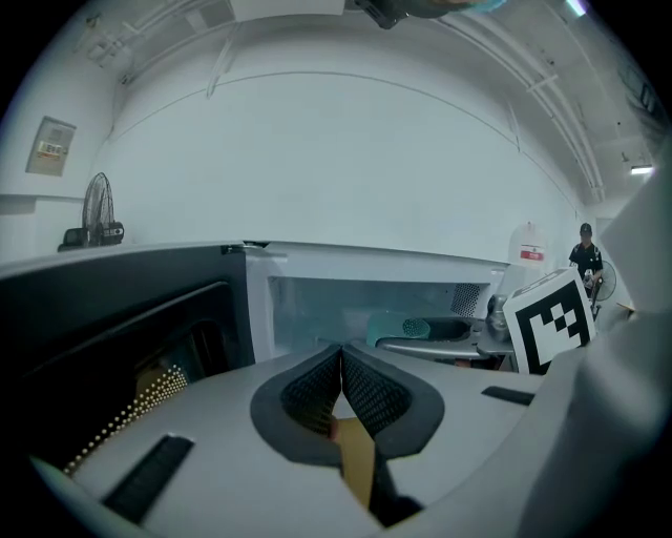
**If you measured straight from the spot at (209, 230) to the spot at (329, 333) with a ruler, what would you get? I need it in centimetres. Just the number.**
30.0

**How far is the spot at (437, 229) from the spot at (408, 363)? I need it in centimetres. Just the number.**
12.8

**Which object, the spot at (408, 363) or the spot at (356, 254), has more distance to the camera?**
spot at (356, 254)

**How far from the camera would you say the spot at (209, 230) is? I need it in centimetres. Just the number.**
11.9

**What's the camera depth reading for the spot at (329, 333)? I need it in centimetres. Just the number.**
33.7

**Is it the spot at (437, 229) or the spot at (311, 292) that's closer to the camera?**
spot at (437, 229)

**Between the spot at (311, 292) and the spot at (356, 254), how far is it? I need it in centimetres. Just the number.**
29.6

